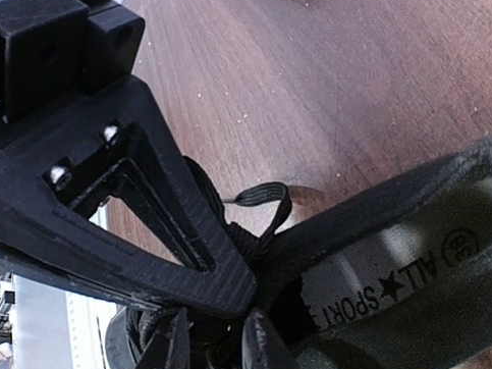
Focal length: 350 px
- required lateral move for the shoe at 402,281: right
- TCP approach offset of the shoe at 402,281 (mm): 7
